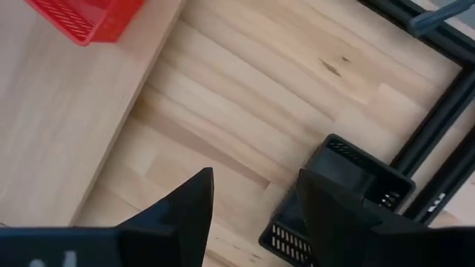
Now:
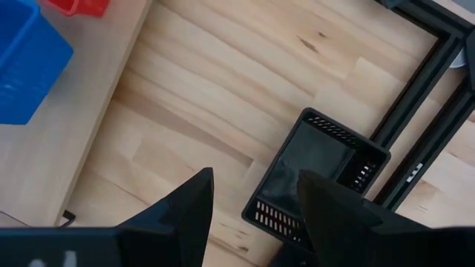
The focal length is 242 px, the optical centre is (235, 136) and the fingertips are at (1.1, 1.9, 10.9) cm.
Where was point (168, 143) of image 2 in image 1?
[182, 161]
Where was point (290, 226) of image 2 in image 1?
[306, 252]
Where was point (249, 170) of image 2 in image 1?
[266, 192]
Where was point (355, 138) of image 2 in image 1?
[376, 164]
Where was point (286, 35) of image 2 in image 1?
[308, 57]
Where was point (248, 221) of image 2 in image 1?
[265, 247]
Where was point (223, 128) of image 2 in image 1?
[240, 148]
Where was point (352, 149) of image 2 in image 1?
[372, 175]
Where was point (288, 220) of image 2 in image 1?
[304, 246]
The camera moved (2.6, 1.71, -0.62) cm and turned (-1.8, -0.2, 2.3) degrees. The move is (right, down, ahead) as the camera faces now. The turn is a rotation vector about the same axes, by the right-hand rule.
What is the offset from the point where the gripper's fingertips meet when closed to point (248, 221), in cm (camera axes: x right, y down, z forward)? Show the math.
Same point in image 1: (265, 247)
Lens distortion: small
Corrected for the turn = (265, 247) rotated by (1.8, 0.2, -2.3) degrees = (270, 237)
Parallax in x = 270 - 248 = 22 px
Pixels from centre = 270 - 235 = 35 px
Depth = (focal length * move right - pixels from centre * move ahead) / parallax = (242 * 2.6 - 35 * (-0.62)) / 22 = (629.2 - (-21.7)) / 22 = 650.9 / 22 = 29.6 cm
Right of the camera = (x - centre x) * depth / focal length = (248 - 235) * 29.6 / 242 = 1.6 cm
Down from the camera = (y - centre y) * depth / focal length = (221 - 136) * 29.6 / 242 = 10.4 cm
From the fingertips = (right, down, depth) - fingertips = (1.6, 10.4, 29.6) - (1.1, 1.9, 10.9) = (0.5, 8.5, 18.7) cm
Would closing now pinch that exact spot? no
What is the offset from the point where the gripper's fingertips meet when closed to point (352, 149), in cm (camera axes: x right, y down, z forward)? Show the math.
Same point in image 1: (372, 175)
Lens distortion: small
Corrected for the turn = (372, 175) rotated by (1.8, 0.2, -2.3) degrees = (374, 162)
Parallax in x = 374 - 352 = 22 px
Pixels from centre = 374 - 235 = 139 px
Depth = (focal length * move right - pixels from centre * move ahead) / parallax = (242 * 2.6 - 139 * (-0.62)) / 22 = (629.2 - (-86.18)) / 22 = 715.38 / 22 = 32.5 cm
Right of the camera ≈ 16.0 cm
Down from the camera ≈ 1.7 cm
From the fingertips = (right, down, depth) - fingertips = (16.0, 1.7, 32.5) - (1.1, 1.9, 10.9) = (14.9, -0.2, 21.6) cm
Would closing now pinch that exact spot? no
